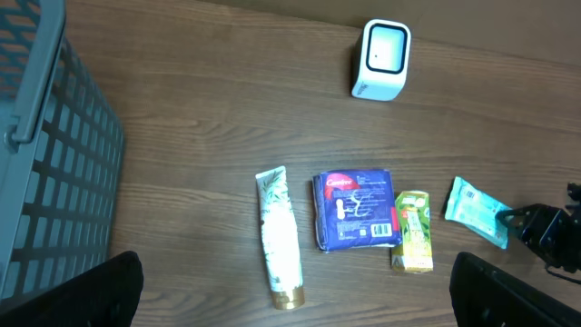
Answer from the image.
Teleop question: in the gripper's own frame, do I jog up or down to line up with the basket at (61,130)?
The gripper should go down.
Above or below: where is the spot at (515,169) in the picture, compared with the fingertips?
The spot at (515,169) appears above the fingertips in the picture.
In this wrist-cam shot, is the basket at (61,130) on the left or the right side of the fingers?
I'm going with left.
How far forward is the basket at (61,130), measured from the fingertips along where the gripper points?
It's 7.7 inches.
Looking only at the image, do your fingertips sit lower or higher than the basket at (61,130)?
In the image, the fingertips appear lower than the basket at (61,130).
